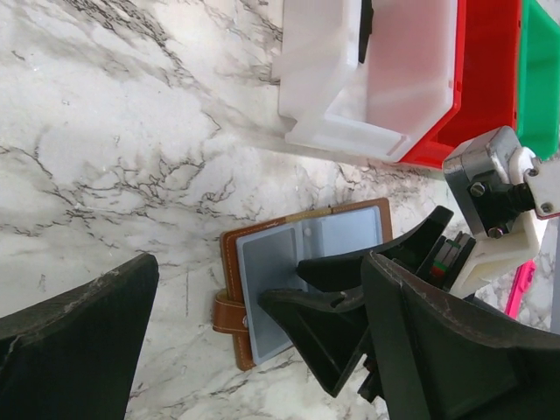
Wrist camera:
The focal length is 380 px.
I need to know whether the brown card holder @ (x=230, y=314) is less than 3 inches from the hand's fingertips.
(a) Yes
(b) No
(b) No

